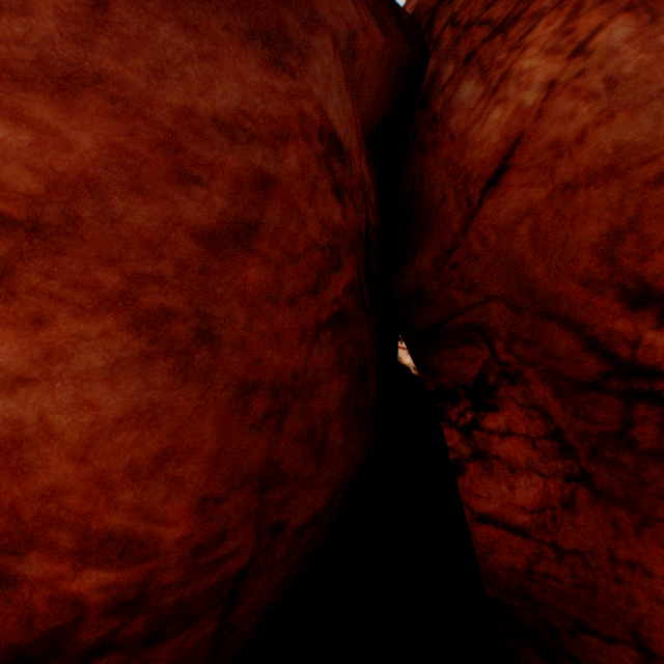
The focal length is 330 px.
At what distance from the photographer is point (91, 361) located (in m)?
1.68

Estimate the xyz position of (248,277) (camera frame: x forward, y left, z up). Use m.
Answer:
(2.04, 0.51, 0.33)

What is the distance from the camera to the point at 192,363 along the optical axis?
1.88m

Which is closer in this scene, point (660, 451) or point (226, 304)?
point (226, 304)

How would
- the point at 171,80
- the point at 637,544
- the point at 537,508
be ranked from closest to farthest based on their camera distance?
the point at 171,80
the point at 637,544
the point at 537,508

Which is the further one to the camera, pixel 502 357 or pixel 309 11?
pixel 502 357

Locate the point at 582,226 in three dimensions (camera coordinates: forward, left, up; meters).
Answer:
(3.02, -2.28, 0.96)

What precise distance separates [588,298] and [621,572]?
8.67ft

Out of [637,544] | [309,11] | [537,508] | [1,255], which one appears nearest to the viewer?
[1,255]

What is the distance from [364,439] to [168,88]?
363 cm

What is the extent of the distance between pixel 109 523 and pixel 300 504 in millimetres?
1662

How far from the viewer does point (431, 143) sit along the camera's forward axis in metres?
4.66

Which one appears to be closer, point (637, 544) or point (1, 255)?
point (1, 255)

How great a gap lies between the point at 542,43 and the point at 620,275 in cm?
235

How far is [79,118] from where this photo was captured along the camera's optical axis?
170 centimetres

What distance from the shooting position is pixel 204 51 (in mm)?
1992

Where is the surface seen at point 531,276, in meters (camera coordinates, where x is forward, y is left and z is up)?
(3.57, -2.15, 0.60)

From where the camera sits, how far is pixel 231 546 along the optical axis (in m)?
2.33

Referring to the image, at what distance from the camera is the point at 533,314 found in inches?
142

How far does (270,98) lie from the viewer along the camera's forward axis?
2.13 meters

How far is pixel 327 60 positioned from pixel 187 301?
199 cm

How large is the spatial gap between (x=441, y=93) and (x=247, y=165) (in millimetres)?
3802

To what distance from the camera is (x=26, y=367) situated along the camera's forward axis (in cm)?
157
